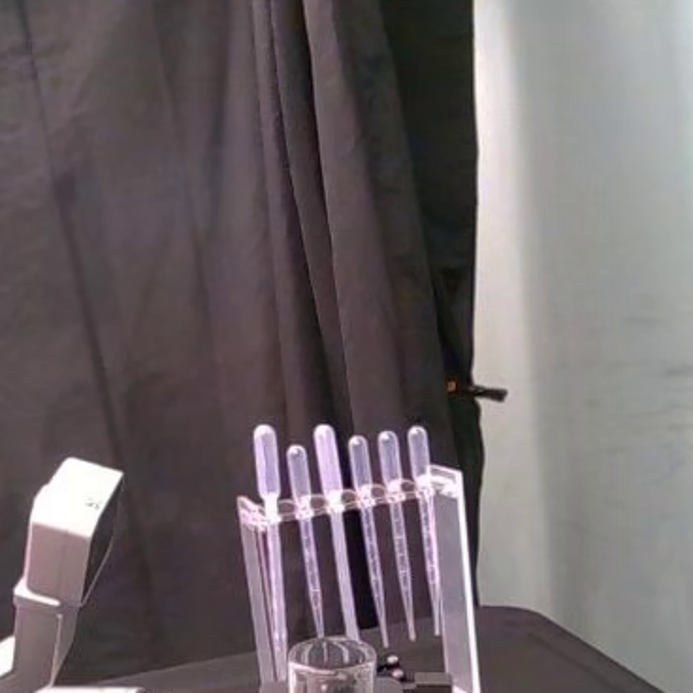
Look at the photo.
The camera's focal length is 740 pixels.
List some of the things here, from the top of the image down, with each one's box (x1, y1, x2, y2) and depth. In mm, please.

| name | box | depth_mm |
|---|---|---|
| plastic dropper pipette | [314, 424, 360, 640] | 529 |
| plastic dropper pipette | [254, 426, 288, 669] | 503 |
| plastic dropper pipette | [407, 426, 443, 635] | 548 |
| plastic dropper pipette | [348, 435, 390, 648] | 533 |
| plastic dropper pipette | [286, 444, 324, 637] | 518 |

